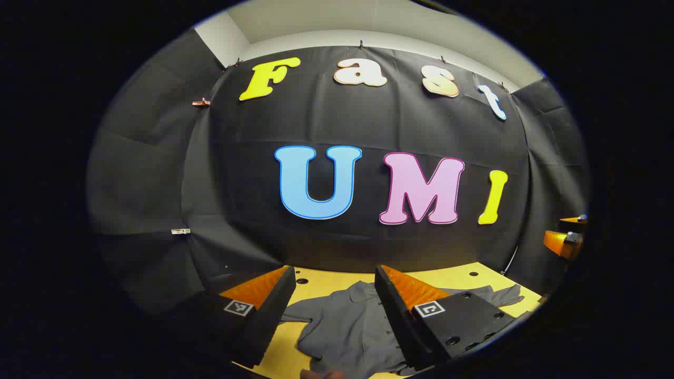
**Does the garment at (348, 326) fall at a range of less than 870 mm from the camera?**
Yes

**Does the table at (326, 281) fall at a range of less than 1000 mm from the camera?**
Yes

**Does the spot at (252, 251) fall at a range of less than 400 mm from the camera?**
No

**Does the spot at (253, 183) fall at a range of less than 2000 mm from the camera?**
Yes

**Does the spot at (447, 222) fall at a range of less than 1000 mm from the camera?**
Yes

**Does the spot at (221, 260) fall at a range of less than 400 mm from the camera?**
No

